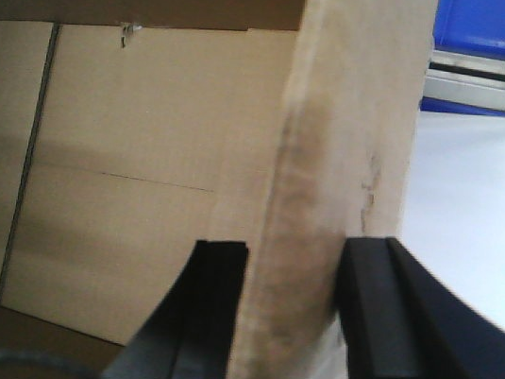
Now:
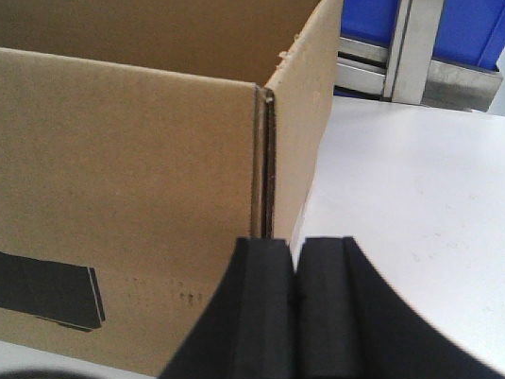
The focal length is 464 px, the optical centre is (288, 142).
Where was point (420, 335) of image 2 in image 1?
on the gripper
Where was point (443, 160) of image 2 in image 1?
out of view
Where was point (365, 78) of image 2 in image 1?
[497, 96]
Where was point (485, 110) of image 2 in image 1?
out of view
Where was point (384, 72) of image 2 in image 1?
out of view
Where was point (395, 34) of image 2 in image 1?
out of view
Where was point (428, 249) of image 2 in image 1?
out of view
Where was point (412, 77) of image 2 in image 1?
out of view
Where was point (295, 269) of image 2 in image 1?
on the gripper
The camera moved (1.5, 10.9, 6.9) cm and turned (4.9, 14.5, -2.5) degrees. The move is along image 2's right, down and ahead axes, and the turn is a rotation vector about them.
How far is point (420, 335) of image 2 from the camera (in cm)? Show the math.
Same point in image 1: it moves with the camera, so can't triangulate
Depth ~ 7.3 cm
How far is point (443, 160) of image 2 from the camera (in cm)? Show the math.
Same point in image 1: out of view, so can't triangulate
Depth ~ 64.1 cm
